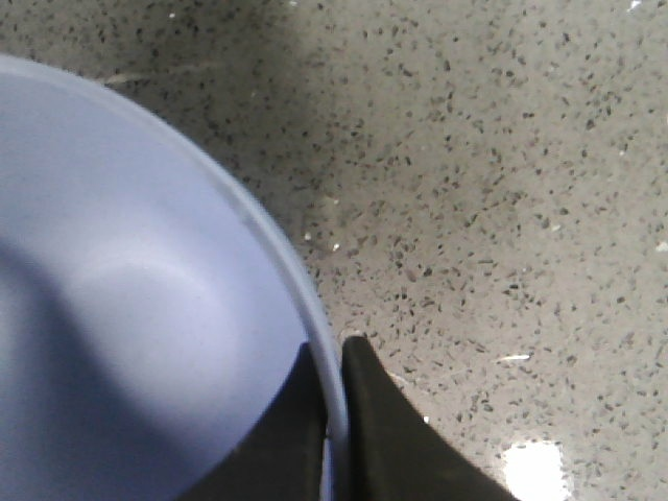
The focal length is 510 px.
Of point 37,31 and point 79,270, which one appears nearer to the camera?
point 79,270

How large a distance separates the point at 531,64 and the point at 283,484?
151 mm

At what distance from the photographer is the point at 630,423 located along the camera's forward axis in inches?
6.52

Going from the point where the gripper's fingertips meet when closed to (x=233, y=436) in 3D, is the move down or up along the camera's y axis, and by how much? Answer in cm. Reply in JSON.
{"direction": "down", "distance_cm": 2.4}

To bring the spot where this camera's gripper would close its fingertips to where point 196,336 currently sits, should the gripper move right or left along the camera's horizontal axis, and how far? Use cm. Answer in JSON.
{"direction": "left", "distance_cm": 4.2}

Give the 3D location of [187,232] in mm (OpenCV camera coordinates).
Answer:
(-42, -2, 142)

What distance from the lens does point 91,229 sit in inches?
5.69

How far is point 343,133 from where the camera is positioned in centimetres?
17.1

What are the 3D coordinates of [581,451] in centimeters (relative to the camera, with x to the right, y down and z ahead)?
(7.9, 6.9, 16.7)

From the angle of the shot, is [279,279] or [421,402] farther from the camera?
[421,402]

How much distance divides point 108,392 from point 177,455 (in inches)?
1.08

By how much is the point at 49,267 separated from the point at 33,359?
2.7 cm

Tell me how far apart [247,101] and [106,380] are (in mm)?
98

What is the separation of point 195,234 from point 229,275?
15 millimetres

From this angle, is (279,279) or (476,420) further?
(476,420)

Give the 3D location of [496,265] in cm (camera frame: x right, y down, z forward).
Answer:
(5.2, 0.8, 16.8)

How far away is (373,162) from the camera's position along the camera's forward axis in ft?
0.559

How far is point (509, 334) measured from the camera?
16.8cm

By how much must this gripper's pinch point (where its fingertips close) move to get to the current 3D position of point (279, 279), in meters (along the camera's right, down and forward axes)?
(-0.017, -0.021, 0.020)

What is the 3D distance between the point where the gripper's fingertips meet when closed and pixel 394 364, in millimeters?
58

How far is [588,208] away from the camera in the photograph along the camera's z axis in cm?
16.5

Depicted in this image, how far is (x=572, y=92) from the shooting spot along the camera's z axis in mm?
165

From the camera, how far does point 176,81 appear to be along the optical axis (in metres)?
0.175

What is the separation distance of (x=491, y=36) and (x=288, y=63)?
67 millimetres

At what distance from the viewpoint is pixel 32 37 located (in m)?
0.180
